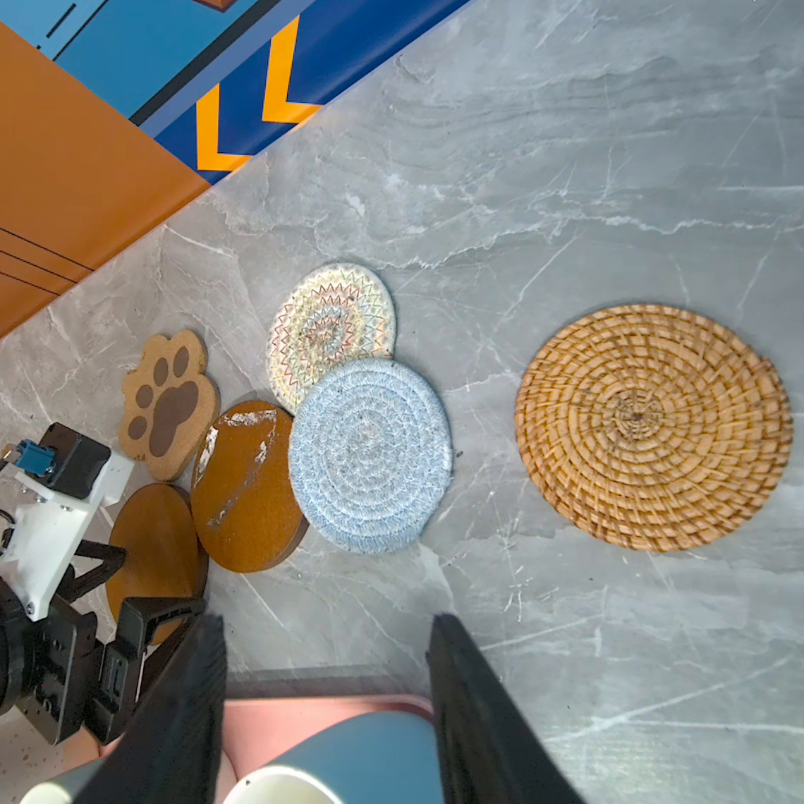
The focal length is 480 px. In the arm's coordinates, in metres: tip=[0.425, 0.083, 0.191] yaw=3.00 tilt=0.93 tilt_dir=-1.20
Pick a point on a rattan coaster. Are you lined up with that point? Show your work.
Rattan coaster: pixel (652, 427)
Spot straight below the gripper: (525, 572)
Offset right in the picture ≈ 0.065 m
Offset up in the picture ≈ 0.061 m
Picture right, in the arm's axes = (cos(yaw), sin(yaw)) = (cos(3.00), sin(3.00)) = (-0.990, 0.141)
Picture up, in the arm's axes = (-sin(yaw), cos(yaw)) = (-0.141, -0.990)
Move = offset right × picture right + offset up × picture up = 0.065 × (-0.990, 0.141) + 0.061 × (-0.141, -0.990) = (-0.073, -0.051) m
New position = tip + move = (0.425, 0.083) + (-0.073, -0.051) = (0.352, 0.032) m
Length of the move = √((-0.073)² + (-0.051)²) = 0.089 m
Lined up (within 0.02 m)? 0.089 ≥ 0.02, so no
